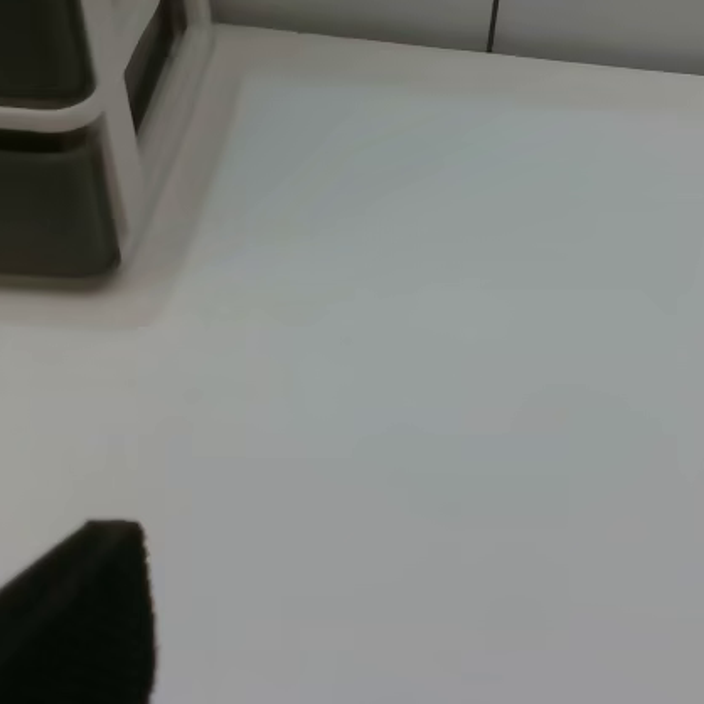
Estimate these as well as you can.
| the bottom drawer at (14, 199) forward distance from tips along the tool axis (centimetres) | 31.2 |
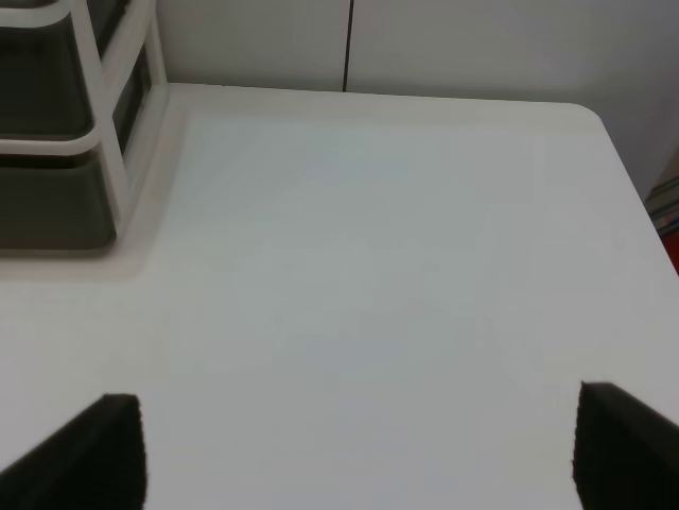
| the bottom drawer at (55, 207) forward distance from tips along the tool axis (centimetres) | 30.9 |
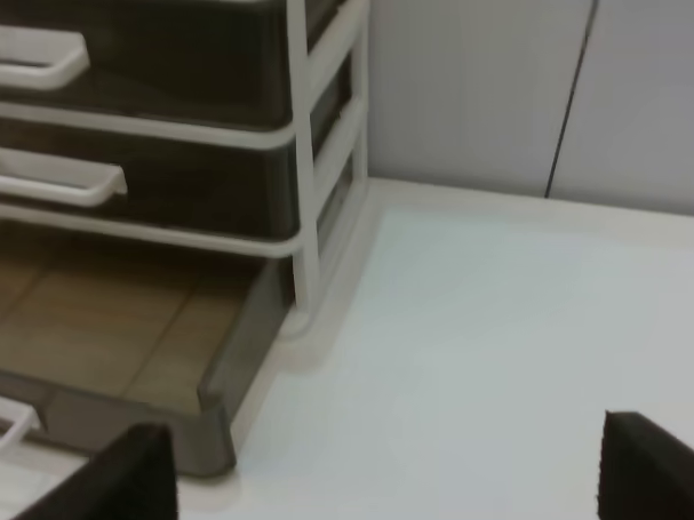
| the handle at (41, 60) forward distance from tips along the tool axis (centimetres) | 29.7 |
